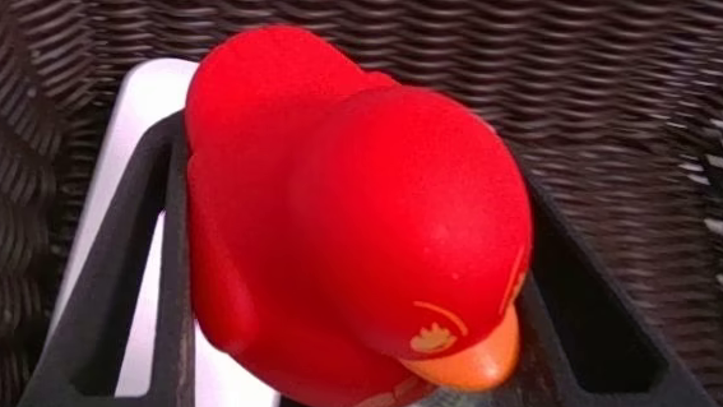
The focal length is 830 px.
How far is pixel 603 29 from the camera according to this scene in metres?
0.265

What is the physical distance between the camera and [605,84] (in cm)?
29.0

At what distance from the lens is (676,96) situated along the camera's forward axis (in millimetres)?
298

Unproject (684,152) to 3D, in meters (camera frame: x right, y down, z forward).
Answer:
(0.117, -0.019, 0.317)

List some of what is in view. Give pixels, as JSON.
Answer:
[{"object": "red rubber duck", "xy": [353, 229]}]

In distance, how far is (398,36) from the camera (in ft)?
0.864

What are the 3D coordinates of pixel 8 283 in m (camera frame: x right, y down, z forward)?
(-0.100, 0.023, 0.222)

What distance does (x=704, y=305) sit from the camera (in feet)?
0.977

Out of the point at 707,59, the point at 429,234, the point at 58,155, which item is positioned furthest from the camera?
the point at 707,59

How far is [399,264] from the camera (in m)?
0.075

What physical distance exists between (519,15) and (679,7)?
0.047m

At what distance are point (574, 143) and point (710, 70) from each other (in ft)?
0.167

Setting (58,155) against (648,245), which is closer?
(58,155)

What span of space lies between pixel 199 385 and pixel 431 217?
0.155 m

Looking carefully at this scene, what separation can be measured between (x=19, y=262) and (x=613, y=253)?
7.78 inches

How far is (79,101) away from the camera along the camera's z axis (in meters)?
0.265

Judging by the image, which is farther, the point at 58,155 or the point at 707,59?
the point at 707,59

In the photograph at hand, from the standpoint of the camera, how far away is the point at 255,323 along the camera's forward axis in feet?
0.301
